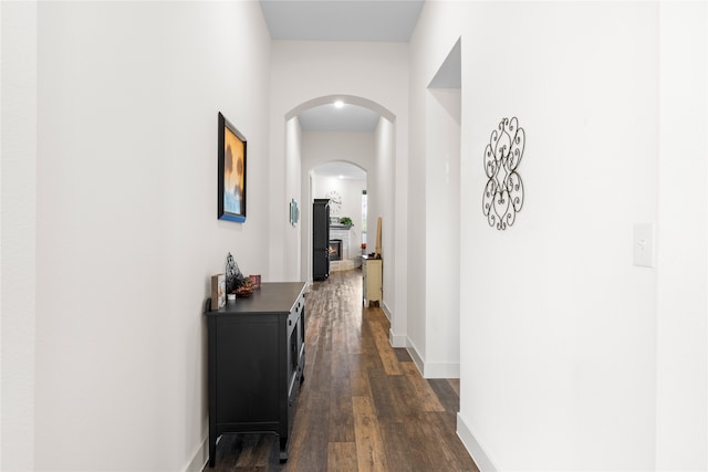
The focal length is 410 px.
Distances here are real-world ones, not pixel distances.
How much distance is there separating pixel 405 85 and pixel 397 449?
132 inches

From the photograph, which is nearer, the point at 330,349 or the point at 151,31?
the point at 151,31

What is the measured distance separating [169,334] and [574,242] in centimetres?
157

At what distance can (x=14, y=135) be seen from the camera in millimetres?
778

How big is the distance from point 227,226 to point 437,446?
1.79 metres

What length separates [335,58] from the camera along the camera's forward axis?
13.7 ft

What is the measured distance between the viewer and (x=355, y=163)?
8.05 meters

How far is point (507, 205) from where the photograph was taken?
183 centimetres

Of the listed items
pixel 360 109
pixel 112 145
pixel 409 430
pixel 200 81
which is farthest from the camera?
pixel 360 109

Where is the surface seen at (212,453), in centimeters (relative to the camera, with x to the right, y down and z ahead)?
(-71, 110, 208)

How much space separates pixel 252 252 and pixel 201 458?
5.36ft

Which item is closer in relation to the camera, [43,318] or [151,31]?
[43,318]

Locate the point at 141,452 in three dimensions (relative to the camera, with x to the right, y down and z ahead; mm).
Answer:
(-785, 799, 1512)

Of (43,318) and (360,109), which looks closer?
(43,318)

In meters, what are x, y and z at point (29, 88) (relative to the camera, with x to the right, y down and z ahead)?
(-0.64, -0.29, 0.81)

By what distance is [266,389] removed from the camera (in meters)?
2.12

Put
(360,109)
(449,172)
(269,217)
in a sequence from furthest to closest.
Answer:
(360,109) → (269,217) → (449,172)

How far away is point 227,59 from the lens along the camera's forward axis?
101 inches

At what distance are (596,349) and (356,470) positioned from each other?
137 cm

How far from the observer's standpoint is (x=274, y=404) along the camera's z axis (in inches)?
83.9

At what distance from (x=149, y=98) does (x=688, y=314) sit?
1.76 m

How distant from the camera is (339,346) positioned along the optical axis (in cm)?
423

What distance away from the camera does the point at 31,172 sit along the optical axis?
2.70 feet
